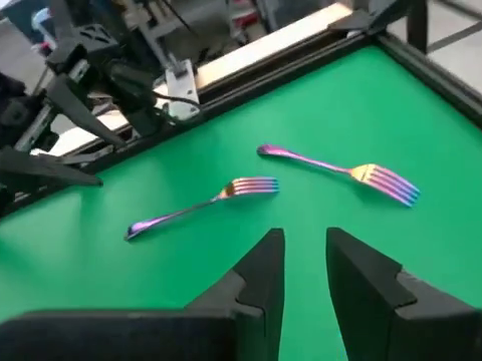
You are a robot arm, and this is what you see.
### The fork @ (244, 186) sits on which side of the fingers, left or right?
Left

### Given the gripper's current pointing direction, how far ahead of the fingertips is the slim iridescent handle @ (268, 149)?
0.303 meters

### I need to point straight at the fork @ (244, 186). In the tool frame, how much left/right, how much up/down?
Left 0.043 meters, then down 0.077 meters

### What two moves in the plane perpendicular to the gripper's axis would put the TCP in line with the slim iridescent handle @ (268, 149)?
Left 0.017 meters, then down 0.050 meters

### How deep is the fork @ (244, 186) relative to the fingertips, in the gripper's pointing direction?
0.247 meters

